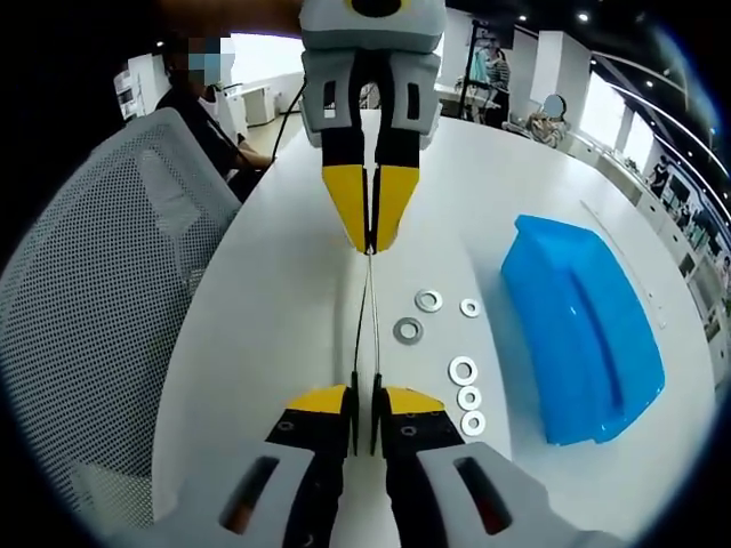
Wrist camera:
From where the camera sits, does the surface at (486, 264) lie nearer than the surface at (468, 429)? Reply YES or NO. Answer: NO
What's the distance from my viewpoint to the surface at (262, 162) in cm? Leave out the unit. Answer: 69
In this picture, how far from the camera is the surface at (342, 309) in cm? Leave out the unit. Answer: 16
